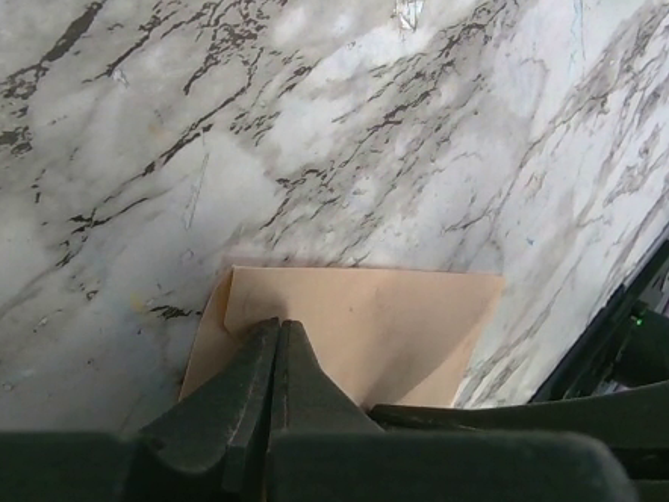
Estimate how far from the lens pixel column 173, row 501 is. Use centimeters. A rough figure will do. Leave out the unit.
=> 4
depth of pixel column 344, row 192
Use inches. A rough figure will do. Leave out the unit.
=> 6
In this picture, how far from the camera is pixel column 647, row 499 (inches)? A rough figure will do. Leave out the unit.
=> 5
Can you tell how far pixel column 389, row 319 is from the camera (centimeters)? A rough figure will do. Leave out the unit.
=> 19
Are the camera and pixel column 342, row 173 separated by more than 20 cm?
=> no
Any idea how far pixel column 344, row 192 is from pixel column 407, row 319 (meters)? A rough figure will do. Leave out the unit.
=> 0.07
